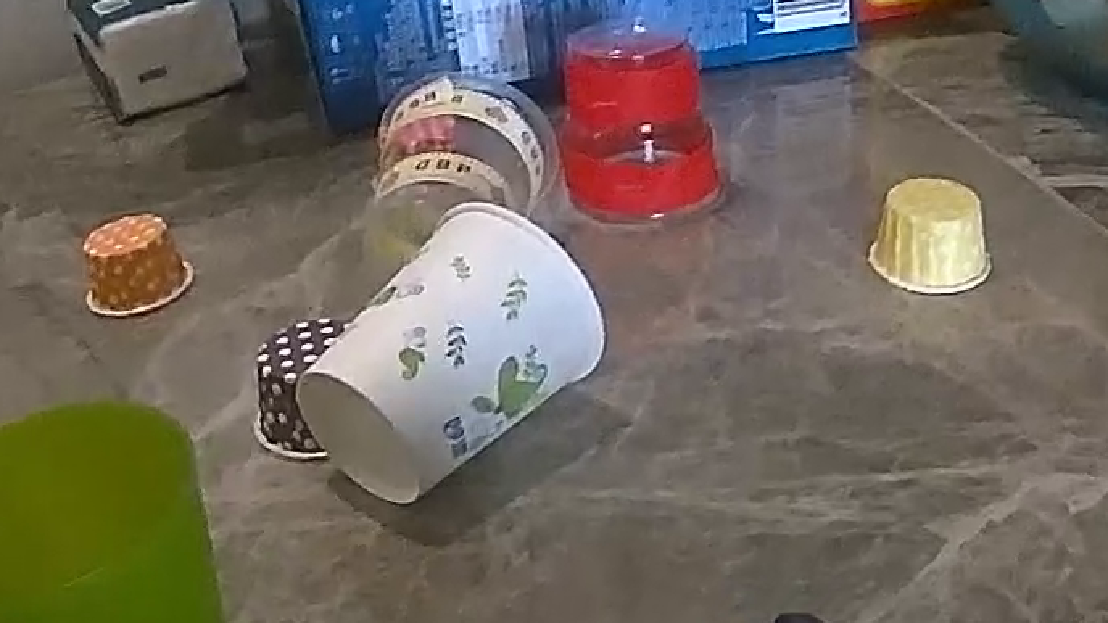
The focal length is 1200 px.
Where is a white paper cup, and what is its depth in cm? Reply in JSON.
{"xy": [453, 374], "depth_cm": 36.5}
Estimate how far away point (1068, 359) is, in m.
0.384
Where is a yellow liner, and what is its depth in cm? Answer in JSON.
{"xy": [931, 235], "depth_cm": 42.9}
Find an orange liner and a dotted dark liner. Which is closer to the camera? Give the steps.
Orange liner: at (131, 261), depth ≈ 52.2 cm
Dotted dark liner: at (282, 375), depth ≈ 41.0 cm
Depths: 41.0 < 52.2
Closer: dotted dark liner
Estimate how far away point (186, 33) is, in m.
0.734
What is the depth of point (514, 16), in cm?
63.6
